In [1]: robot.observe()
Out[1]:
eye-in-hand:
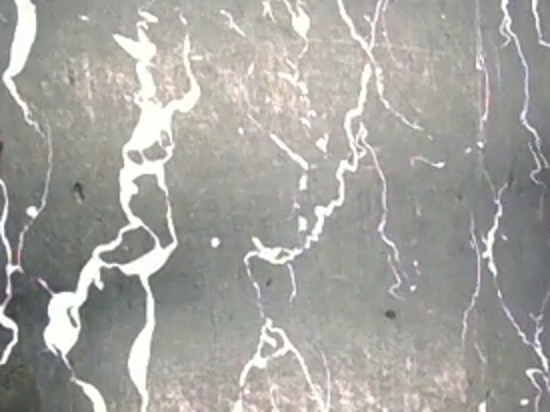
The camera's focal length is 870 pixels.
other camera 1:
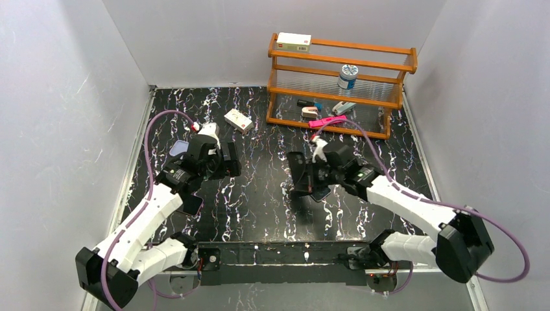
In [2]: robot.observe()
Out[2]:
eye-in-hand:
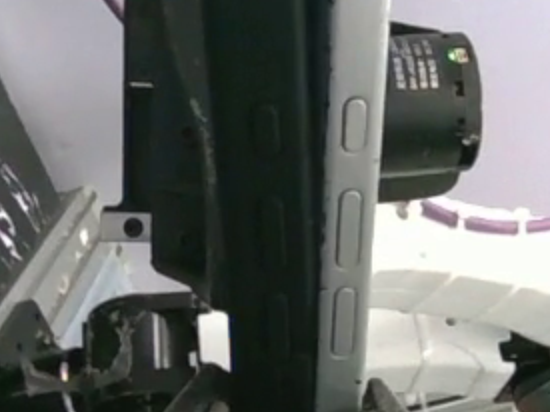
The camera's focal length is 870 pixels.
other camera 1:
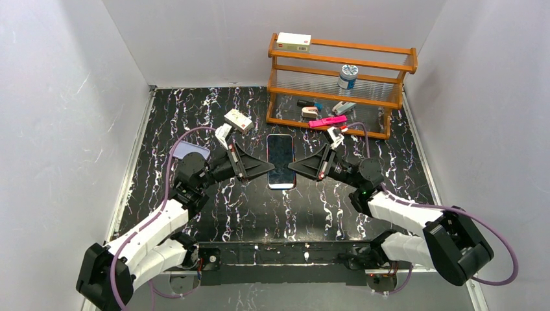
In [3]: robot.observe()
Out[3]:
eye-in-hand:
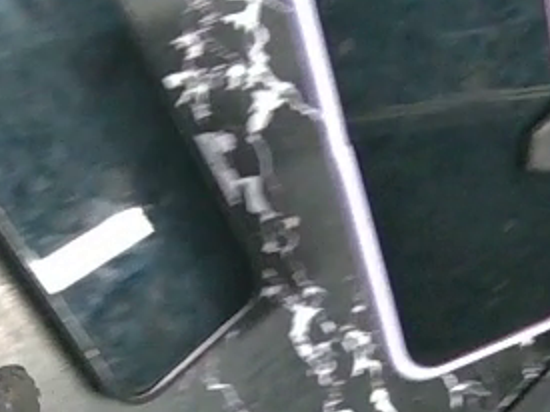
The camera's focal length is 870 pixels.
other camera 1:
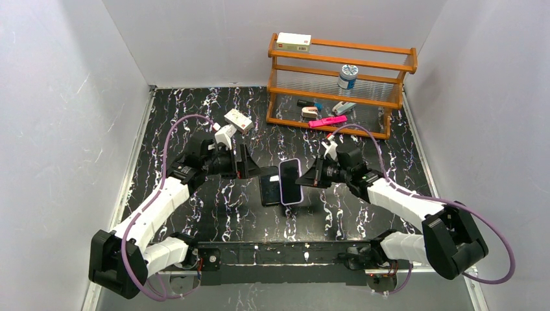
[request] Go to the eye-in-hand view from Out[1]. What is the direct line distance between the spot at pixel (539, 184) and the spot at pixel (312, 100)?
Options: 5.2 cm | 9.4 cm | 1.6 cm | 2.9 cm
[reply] 9.4 cm
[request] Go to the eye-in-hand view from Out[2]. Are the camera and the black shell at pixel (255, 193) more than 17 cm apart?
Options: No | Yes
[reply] No
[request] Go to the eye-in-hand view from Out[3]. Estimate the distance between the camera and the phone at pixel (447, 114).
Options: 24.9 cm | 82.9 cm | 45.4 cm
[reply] 24.9 cm
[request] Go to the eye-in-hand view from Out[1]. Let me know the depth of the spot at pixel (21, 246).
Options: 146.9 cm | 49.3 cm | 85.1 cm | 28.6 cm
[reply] 28.6 cm
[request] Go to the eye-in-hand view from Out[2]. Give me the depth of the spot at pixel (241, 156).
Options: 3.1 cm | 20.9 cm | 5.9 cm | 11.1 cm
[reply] 11.1 cm
